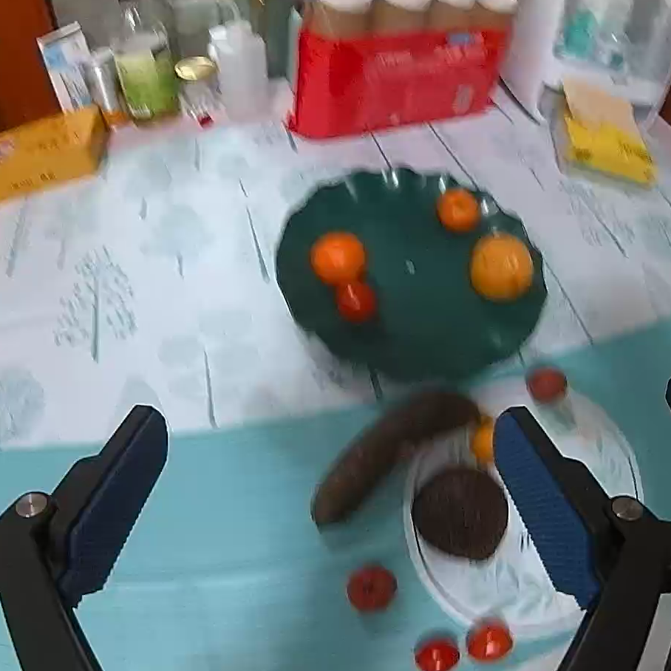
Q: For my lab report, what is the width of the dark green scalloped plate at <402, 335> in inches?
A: 9.5
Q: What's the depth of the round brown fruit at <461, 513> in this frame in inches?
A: 9.3
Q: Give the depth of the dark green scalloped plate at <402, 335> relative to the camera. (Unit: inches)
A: 14.5
